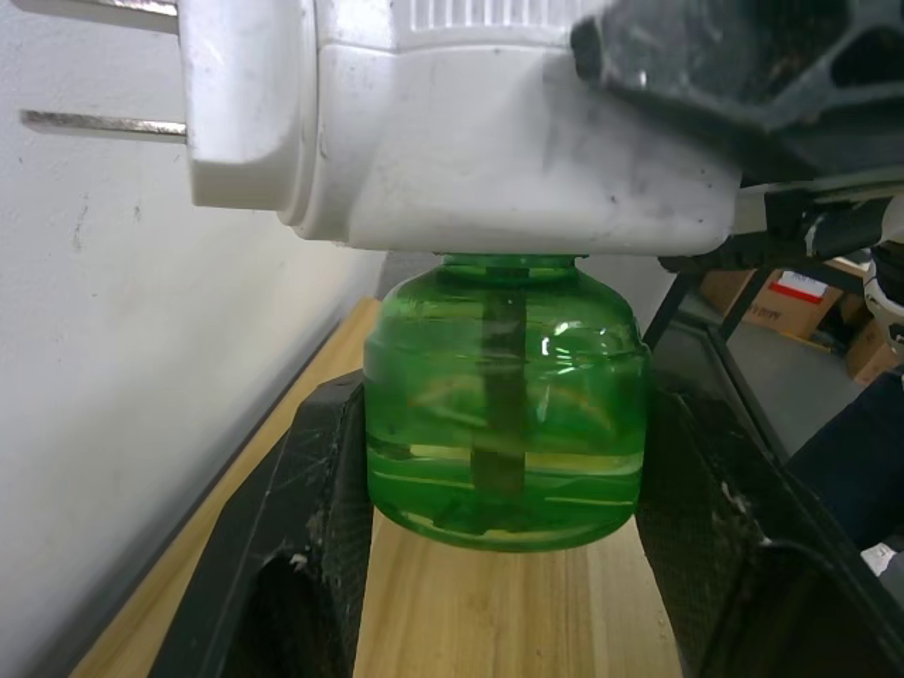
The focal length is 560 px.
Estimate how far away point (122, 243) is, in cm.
22.5
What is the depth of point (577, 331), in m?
0.07
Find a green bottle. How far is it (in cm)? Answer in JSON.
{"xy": [506, 382], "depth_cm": 6.9}
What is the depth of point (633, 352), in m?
0.07
